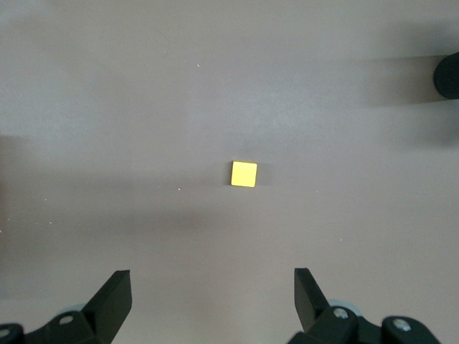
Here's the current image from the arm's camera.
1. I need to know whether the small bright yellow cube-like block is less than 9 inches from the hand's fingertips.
No
